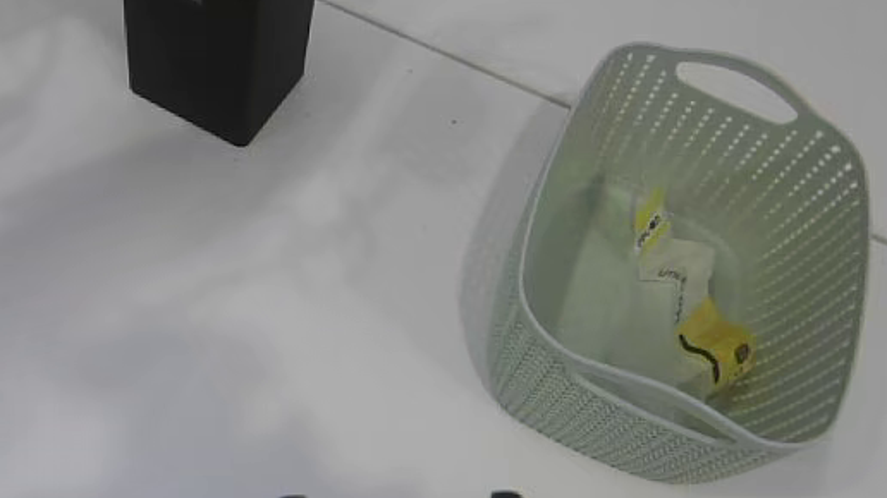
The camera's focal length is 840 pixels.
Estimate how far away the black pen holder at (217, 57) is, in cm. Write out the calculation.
Actual size ~ 9.6 cm
Edges: (128, 54), (305, 54)
Size in pixels = 305 - 128 = 177 px
Depth = focal length * actual size / size in pixels = 840 * 9.6 / 177 = 45.6 cm
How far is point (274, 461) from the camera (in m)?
0.387
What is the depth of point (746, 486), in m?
0.432
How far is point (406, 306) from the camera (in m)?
0.444
